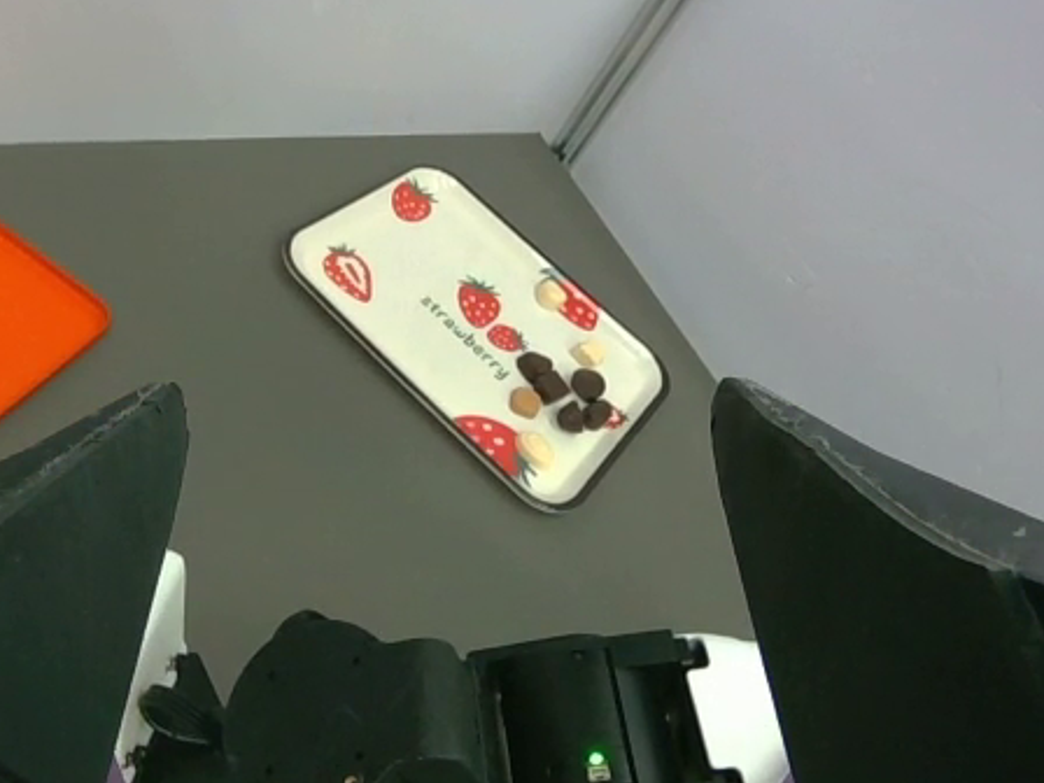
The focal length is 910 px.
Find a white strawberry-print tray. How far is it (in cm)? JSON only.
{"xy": [415, 266], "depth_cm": 89.8}
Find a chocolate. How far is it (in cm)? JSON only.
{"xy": [586, 383], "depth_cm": 86.8}
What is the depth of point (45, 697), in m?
0.099
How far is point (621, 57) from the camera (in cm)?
108.7
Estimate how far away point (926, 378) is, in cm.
85.4
